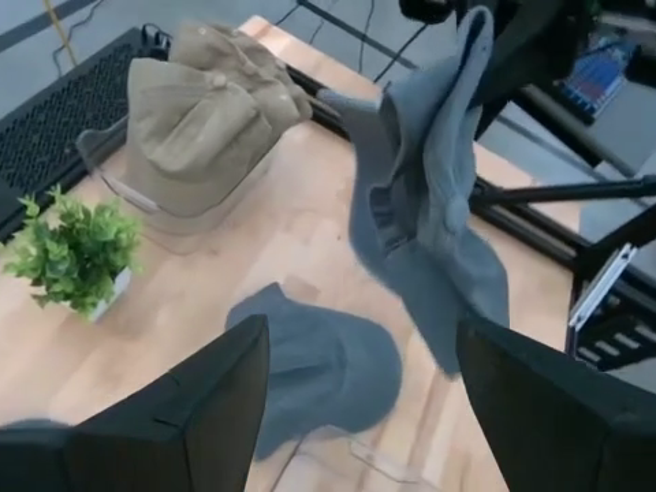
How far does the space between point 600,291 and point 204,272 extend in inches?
24.28

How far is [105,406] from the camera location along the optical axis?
45.4cm

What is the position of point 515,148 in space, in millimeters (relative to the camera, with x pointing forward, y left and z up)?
(2442, -1024, 533)

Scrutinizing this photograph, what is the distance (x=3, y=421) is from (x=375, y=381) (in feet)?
1.27

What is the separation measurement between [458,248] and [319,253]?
1.356ft

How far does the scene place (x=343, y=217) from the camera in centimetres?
68.5

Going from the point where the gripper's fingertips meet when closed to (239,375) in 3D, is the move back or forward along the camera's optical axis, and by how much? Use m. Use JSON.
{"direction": "back", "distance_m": 0.030}

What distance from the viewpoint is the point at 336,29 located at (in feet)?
8.49

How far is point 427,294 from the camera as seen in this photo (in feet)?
0.85

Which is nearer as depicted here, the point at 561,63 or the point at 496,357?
the point at 496,357

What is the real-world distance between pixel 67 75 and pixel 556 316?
1.13m

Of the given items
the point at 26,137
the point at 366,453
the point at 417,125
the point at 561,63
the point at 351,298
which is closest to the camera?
the point at 417,125

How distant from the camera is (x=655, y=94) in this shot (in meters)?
1.08

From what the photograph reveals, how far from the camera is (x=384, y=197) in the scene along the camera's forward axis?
0.25 meters

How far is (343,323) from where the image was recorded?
560mm

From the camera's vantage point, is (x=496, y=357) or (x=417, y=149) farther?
(x=417, y=149)

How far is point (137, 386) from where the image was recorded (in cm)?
47.3

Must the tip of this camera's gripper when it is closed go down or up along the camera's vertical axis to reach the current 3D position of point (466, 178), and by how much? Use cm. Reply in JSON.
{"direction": "up", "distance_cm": 5.5}

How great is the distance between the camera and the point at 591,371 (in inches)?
2.88

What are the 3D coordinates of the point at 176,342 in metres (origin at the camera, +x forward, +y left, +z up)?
(0.511, 0.177, -0.113)

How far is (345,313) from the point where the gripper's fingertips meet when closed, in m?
0.48

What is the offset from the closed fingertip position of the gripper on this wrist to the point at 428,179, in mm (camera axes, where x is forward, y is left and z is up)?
(116, -43, 54)

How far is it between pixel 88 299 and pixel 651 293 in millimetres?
887

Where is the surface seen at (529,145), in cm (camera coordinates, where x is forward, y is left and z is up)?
(249.8, -112.4, 56.1)

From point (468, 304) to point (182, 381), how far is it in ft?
0.67

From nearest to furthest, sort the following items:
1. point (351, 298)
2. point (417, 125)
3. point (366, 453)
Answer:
point (417, 125)
point (366, 453)
point (351, 298)

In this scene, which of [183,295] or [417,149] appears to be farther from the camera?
[183,295]
